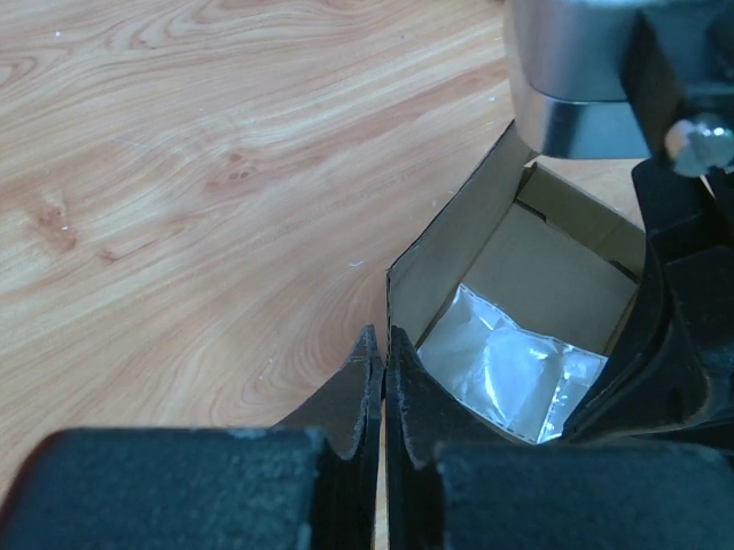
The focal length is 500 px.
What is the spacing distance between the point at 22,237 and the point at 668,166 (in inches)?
10.72

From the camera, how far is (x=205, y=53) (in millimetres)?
281

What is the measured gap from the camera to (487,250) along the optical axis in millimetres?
249

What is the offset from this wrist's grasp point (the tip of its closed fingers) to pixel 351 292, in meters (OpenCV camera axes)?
(-0.012, -0.010, 0.090)

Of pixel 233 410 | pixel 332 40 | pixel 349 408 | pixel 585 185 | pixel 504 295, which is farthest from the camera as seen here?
pixel 332 40

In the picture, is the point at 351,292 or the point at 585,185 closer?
the point at 351,292

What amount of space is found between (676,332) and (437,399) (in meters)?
0.06

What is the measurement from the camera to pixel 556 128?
6.1 cm

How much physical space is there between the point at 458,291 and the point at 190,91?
179 mm

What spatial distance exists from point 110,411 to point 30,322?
0.187ft

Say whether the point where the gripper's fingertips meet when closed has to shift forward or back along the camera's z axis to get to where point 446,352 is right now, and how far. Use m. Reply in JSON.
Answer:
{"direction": "forward", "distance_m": 0.076}

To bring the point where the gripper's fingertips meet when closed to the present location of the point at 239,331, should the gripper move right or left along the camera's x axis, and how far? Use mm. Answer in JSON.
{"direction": "left", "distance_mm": 64}

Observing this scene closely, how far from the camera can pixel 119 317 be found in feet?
0.76

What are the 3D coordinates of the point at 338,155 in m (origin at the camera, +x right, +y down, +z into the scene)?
(-0.015, -0.063, 0.263)

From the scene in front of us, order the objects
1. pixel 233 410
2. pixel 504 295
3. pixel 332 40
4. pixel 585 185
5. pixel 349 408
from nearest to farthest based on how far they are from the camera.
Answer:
pixel 349 408, pixel 233 410, pixel 504 295, pixel 585 185, pixel 332 40

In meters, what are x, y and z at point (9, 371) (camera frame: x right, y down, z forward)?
(-0.156, 0.042, 0.221)

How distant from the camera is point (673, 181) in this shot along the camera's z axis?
0.317ft

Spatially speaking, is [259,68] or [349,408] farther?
[259,68]

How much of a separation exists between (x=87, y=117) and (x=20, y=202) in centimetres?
5.5

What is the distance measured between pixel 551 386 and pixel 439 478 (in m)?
0.20

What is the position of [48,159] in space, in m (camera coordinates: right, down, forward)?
(-0.160, -0.058, 0.255)

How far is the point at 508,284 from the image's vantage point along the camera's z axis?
243 mm

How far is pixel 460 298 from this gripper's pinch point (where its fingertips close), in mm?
92

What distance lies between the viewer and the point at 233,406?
0.722 ft

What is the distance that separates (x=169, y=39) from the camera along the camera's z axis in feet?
0.93

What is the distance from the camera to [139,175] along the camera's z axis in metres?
0.26

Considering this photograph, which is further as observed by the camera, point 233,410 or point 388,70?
point 388,70
